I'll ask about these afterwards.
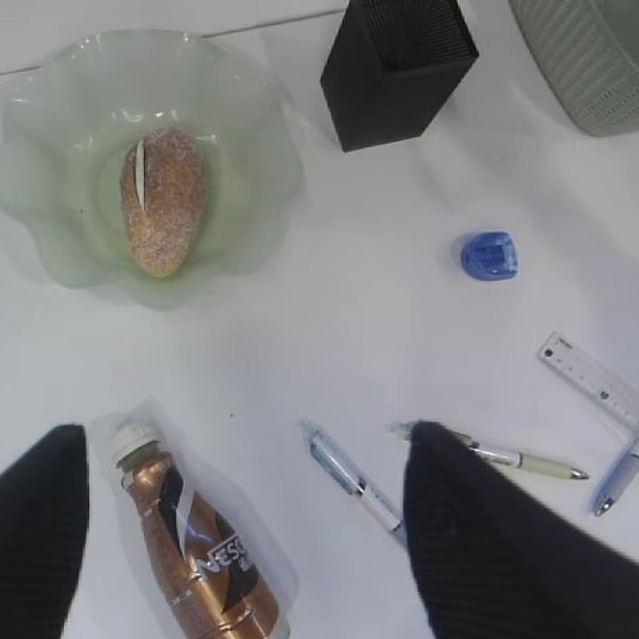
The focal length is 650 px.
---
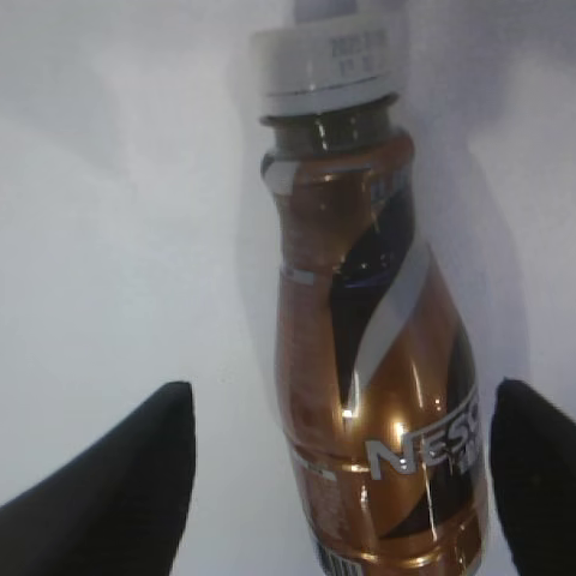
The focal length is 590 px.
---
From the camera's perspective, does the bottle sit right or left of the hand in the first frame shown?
left
